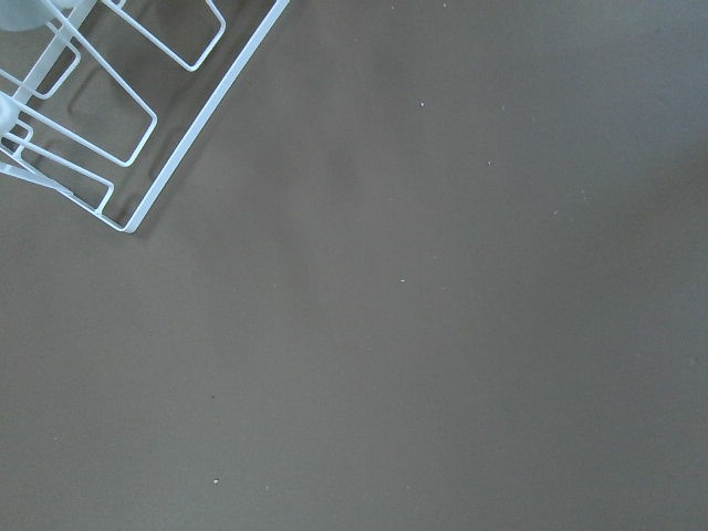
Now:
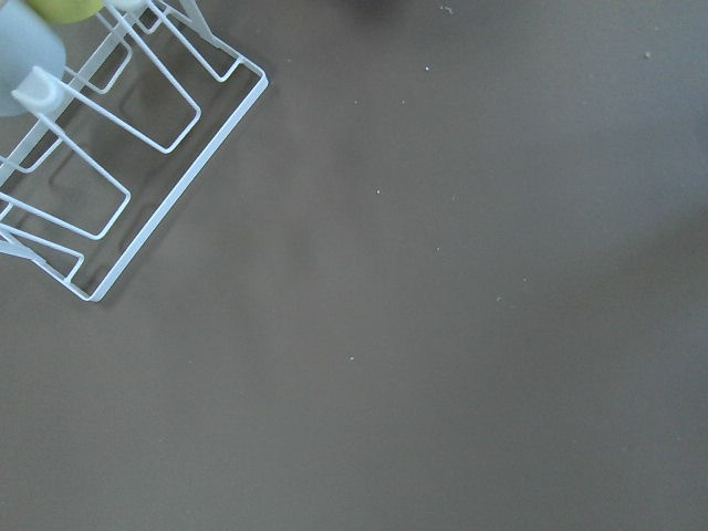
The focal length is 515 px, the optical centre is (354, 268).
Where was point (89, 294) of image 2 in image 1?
[122, 225]
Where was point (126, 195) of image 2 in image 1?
[153, 118]
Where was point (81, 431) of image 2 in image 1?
[125, 365]
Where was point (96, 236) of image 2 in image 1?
[125, 162]
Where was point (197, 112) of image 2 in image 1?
[222, 24]
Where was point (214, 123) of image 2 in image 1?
[240, 37]
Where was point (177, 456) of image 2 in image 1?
[226, 386]
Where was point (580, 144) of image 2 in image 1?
[639, 43]
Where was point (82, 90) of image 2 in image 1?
[95, 5]
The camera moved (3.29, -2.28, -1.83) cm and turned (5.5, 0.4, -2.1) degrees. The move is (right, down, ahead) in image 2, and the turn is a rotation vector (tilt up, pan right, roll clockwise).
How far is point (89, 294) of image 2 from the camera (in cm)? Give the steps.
Same point in image 1: (122, 225)
Lens distortion: small
Corrected for the turn = (122, 225) rotated by (-5.5, -0.4, 2.1) degrees = (119, 266)
Disparity in x = 119 - 89 = 30 px
Pixels from centre = 119 - 354 = -235 px
Depth = (focal length * move right - pixels from centre * move ahead) / disparity = (515 * 3.29 - (-235) * (-1.83)) / 30 = (1694.35 - 430.05) / 30 = 1264.3 / 30 = 42.1 cm
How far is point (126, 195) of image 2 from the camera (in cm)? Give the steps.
Same point in image 1: (153, 118)
Lens distortion: small
Corrected for the turn = (153, 118) rotated by (-5.5, -0.4, 2.1) degrees = (158, 163)
Disparity in x = 158 - 126 = 32 px
Pixels from centre = 158 - 354 = -196 px
Depth = (focal length * move right - pixels from centre * move ahead) / disparity = (515 * 3.29 - (-196) * (-1.83)) / 32 = (1694.35 - 358.68) / 32 = 1335.67 / 32 = 41.7 cm
